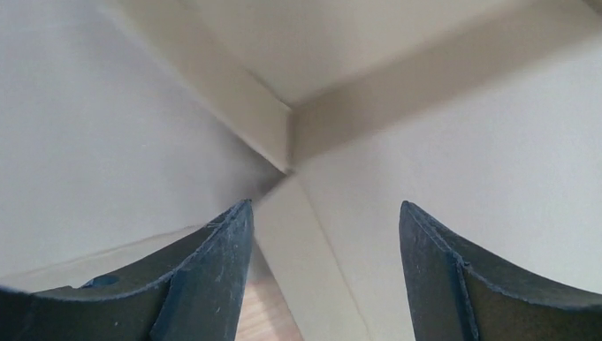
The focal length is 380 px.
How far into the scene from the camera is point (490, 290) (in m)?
0.068

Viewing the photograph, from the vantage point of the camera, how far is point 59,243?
1.036 ft

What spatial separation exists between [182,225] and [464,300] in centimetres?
28.7

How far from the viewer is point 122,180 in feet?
1.054

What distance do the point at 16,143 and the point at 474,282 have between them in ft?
1.141

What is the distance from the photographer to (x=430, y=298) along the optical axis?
0.325 ft

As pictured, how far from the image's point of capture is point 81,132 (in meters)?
0.315

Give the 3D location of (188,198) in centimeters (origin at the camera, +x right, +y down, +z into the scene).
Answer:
(-9.4, 2.3, 32.9)

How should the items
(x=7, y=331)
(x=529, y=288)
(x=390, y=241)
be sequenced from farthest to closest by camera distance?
(x=390, y=241)
(x=529, y=288)
(x=7, y=331)

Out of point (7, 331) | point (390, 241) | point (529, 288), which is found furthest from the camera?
point (390, 241)

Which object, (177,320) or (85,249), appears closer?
(177,320)

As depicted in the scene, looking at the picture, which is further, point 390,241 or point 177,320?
point 390,241

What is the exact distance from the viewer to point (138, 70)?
320 mm

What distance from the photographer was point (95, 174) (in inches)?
12.52

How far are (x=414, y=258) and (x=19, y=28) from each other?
0.342m

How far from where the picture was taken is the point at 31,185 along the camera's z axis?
311 millimetres

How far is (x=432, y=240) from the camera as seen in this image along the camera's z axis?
0.331 ft

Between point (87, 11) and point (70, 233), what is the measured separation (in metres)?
0.178

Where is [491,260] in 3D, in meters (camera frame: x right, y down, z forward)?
(0.048, 0.023, 0.092)

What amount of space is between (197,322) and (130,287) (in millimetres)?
21

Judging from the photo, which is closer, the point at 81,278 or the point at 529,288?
the point at 529,288

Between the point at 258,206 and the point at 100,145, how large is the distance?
13.6 cm

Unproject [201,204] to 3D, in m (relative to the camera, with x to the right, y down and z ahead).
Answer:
(-0.083, 0.029, 0.331)
